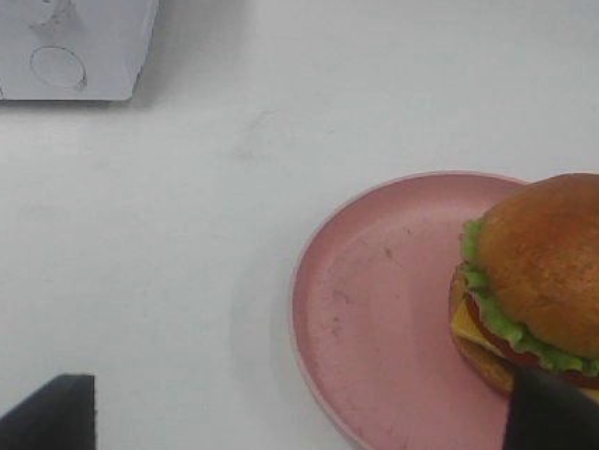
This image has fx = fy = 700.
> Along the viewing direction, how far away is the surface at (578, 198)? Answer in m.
0.323 m
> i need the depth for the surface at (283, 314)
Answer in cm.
41.0 cm
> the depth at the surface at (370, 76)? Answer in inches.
21.9 in
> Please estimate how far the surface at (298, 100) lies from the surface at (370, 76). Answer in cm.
6.4 cm
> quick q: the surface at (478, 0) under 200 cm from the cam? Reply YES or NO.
YES
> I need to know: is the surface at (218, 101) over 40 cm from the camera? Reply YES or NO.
YES
